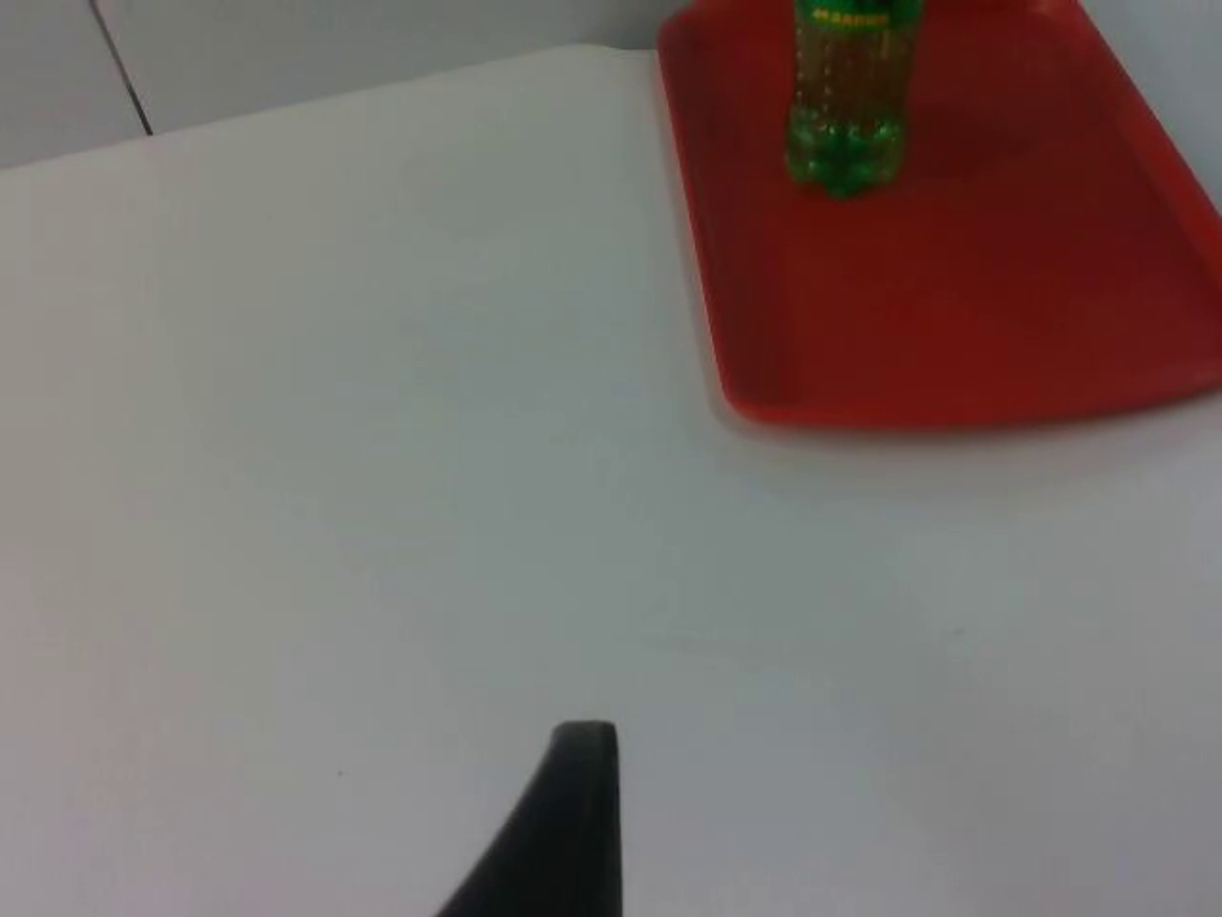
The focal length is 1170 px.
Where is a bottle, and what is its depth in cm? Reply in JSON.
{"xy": [854, 42], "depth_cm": 55.6}
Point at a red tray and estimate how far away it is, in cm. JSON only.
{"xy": [1033, 276], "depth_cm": 57.5}
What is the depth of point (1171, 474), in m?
0.50
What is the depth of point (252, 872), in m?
0.41
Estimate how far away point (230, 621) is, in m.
0.48
